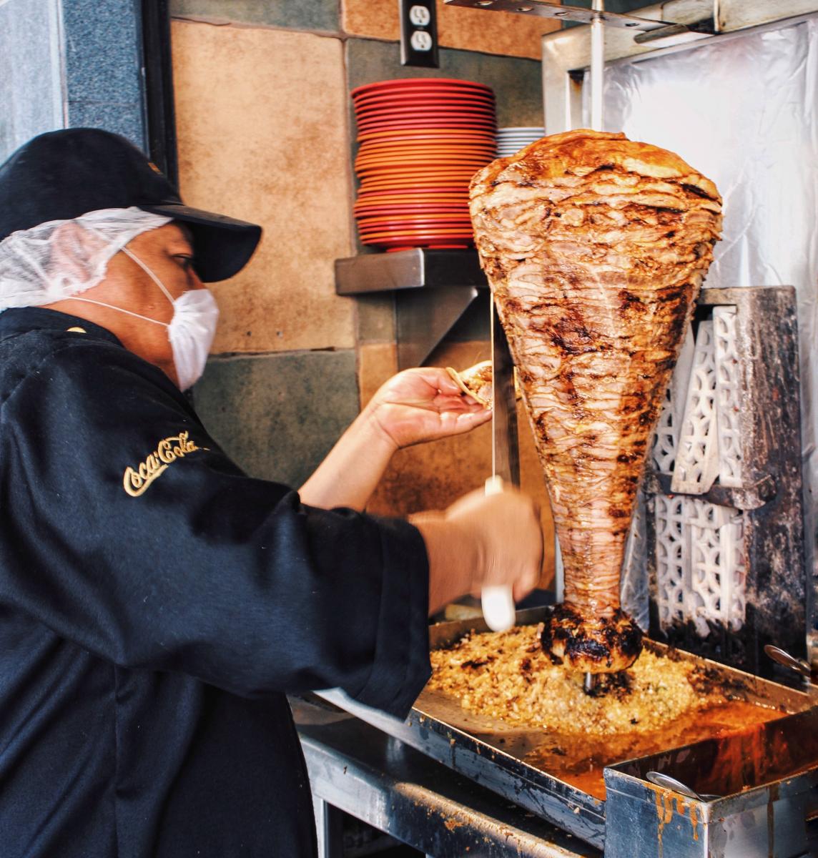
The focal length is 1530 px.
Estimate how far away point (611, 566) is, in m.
1.90
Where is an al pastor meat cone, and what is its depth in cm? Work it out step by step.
Location: (595, 340)
Edges: (590, 671), (595, 134)
Apparent size = √((595 − 590)² + (671 − 134)²) = 537 px
Real size ≈ 62.6 cm
Distance = focal length × real size ÷ apparent size = 1530 × 62.6 ÷ 537 = 178.4 cm
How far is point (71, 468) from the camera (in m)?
1.41
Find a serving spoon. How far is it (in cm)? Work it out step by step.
Location: (678, 786)
Edges: (646, 773), (714, 801)
Apparent size = √((714 − 646)² + (801 − 773)²) = 74 px
Real size ≈ 7.4 cm
Distance = focal length × real size ÷ apparent size = 1530 × 7.4 ÷ 74 = 153.0 cm
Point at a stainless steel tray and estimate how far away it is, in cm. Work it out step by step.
Location: (513, 746)
Edges: (324, 698), (811, 704)
Apparent size = √((811 − 324)² + (704 − 698)²) = 487 px
Real size ≈ 58.9 cm
Distance = focal length × real size ÷ apparent size = 1530 × 58.9 ÷ 487 = 185.0 cm
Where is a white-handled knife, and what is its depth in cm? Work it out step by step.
Location: (500, 462)
Edges: (493, 297), (500, 629)
Apparent size = √((500 − 493)² + (629 − 297)²) = 332 px
Real size ≈ 42.7 cm
Distance = focal length × real size ÷ apparent size = 1530 × 42.7 ÷ 332 = 196.8 cm
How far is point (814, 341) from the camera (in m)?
2.21
